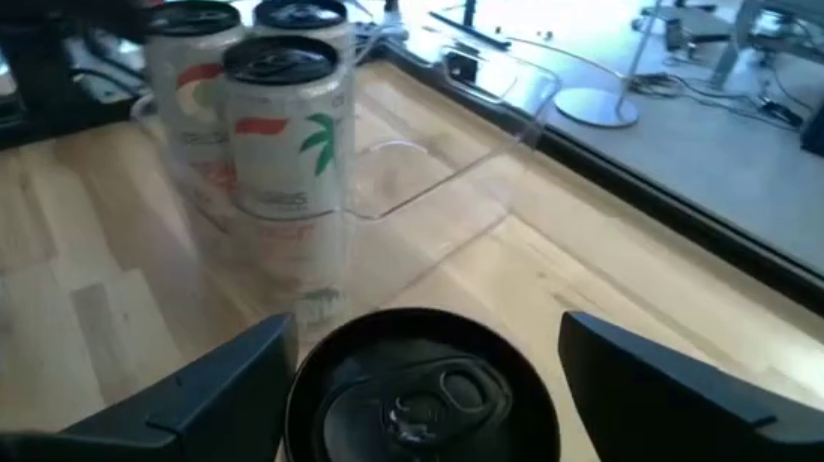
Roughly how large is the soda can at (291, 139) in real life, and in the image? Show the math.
Actual span: about 8.6 cm
Endpoints: (278, 36), (301, 218)
Span in pixels = sqrt((301 - 278)^2 + (218 - 36)^2) = 183 px
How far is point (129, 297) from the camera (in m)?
0.315
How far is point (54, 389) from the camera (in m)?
0.265
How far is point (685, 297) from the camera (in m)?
0.336
